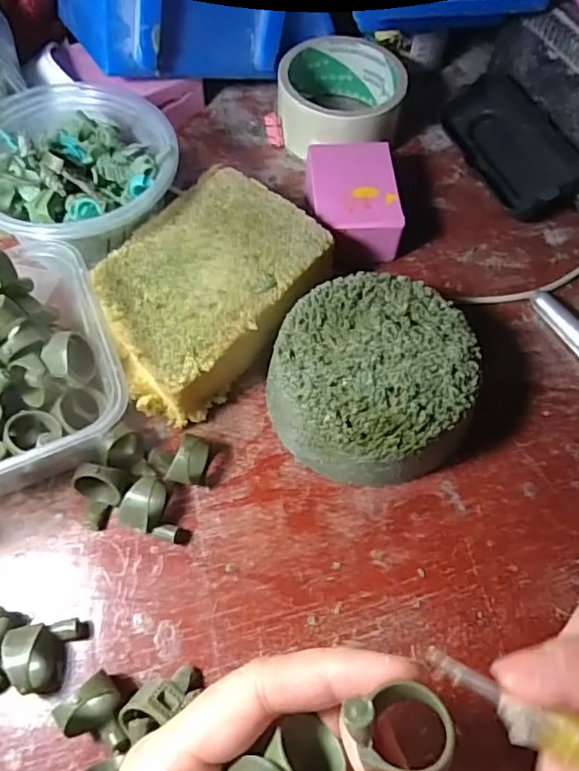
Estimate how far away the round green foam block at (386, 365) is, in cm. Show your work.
Edge pixels: (266, 379), (481, 379)
Actual size ≈ 11.3 cm
Apparent size = 481 - 266 = 215 px
Focal length ≈ 570 px
Distance = focal length × actual size / apparent size = 570 × 11.3 / 215 = 30.0 cm
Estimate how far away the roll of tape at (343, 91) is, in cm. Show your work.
Edge pixels: (277, 93), (406, 93)
Actual size ≈ 9.1 cm
Apparent size = 406 - 277 = 129 px
Distance = focal length × actual size / apparent size = 570 × 9.1 / 129 = 40.2 cm
